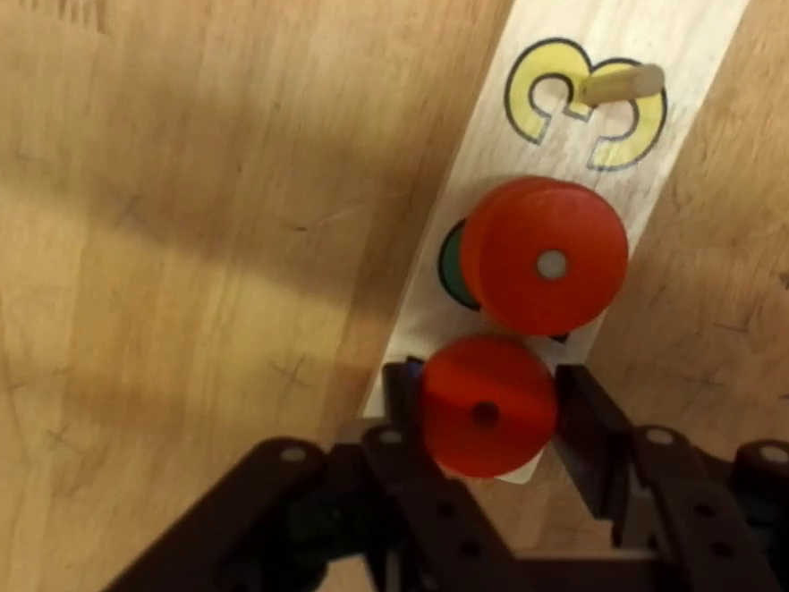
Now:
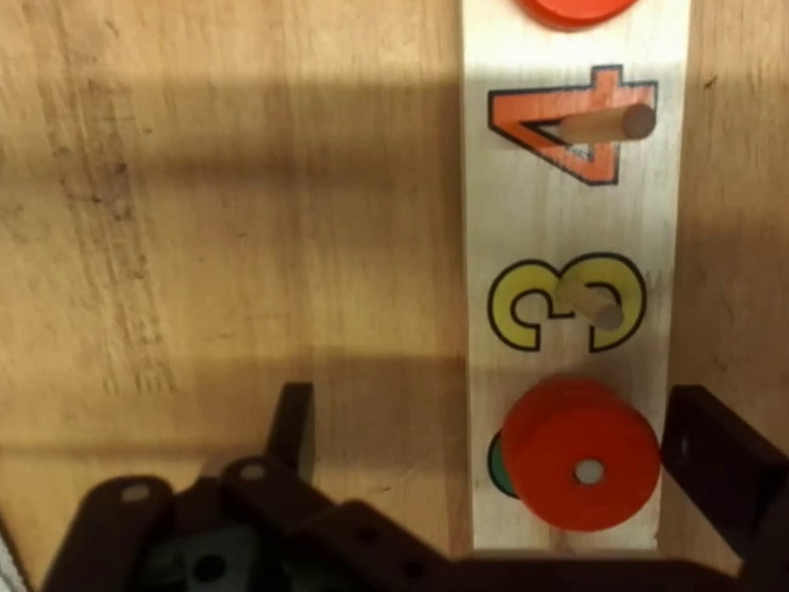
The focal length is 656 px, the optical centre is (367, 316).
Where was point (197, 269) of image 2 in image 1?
out of view
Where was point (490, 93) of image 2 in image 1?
out of view
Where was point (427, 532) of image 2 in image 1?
[329, 292]
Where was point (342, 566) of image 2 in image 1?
on the gripper
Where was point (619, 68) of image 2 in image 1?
out of view
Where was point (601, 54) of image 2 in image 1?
out of view
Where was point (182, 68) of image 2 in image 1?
out of view
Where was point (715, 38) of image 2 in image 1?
out of view
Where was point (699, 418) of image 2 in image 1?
on the gripper
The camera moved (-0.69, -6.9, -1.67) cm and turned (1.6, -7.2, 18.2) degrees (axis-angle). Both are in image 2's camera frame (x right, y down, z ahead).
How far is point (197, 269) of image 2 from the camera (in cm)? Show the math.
Match in image 1: out of view, so can't triangulate
Depth ~ 18.6 cm
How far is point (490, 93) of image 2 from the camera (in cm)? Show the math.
Match in image 1: out of view, so can't triangulate
Depth ~ 16.8 cm
